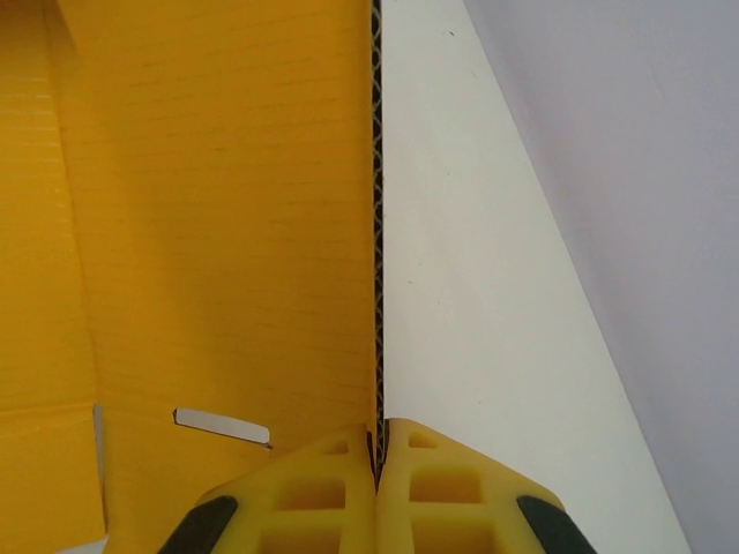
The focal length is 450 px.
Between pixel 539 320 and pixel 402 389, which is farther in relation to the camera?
pixel 539 320

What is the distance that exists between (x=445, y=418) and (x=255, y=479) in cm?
23.4

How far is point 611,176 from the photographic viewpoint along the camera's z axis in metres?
0.41

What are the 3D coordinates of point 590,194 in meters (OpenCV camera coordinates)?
(0.209, -0.078, 0.428)

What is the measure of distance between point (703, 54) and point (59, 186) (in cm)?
42.9

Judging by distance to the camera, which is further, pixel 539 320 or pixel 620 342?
pixel 620 342

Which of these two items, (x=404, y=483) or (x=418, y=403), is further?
(x=418, y=403)

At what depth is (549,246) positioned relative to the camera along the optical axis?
1.425 feet

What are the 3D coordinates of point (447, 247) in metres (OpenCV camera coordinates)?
(0.056, -0.021, 0.335)

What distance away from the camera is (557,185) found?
44.5 centimetres

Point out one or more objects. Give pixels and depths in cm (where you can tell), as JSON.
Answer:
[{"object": "wall", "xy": [624, 172], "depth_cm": 40.2}, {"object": "paper box", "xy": [209, 231]}]

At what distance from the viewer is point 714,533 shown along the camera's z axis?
43.9cm

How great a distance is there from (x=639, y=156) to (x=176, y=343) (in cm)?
40.8

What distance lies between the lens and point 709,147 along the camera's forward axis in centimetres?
35.5

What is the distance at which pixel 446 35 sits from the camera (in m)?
0.41

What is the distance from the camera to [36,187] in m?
0.13

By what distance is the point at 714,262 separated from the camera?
37.6 centimetres

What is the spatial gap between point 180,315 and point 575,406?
365 mm
